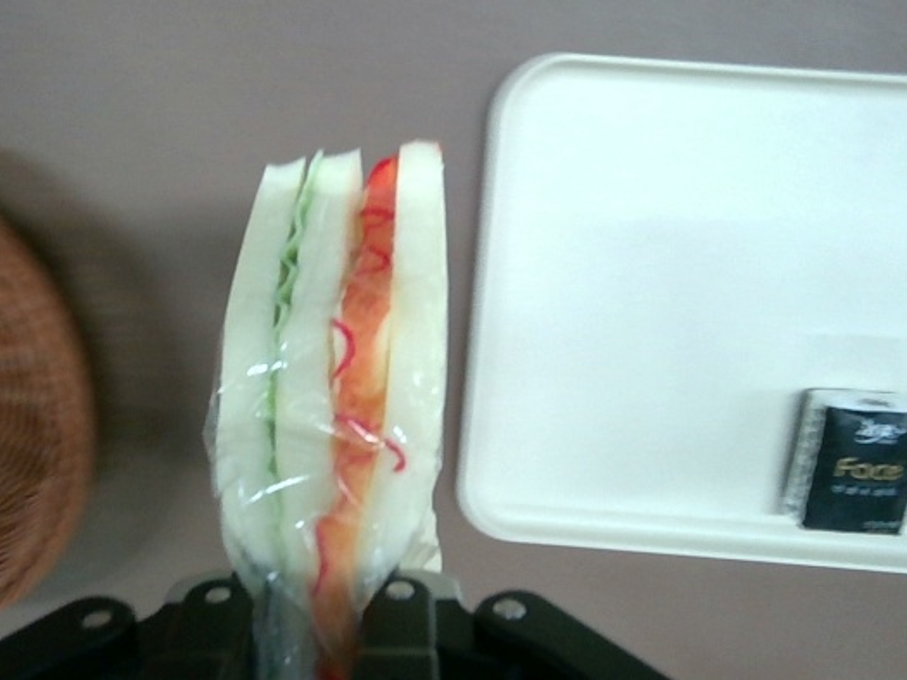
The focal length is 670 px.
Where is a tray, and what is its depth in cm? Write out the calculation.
Location: (717, 240)
Edges: (705, 555), (740, 68)
Apparent size = sqrt((740 - 705)^2 + (555 - 68)^2) = 488 px
True size: about 27.0 cm
Distance from the camera = focal length * true size / apparent size = 670 * 27.0 / 488 = 37.1 cm
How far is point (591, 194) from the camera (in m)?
0.344
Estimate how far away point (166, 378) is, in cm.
38.6
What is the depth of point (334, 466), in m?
0.127
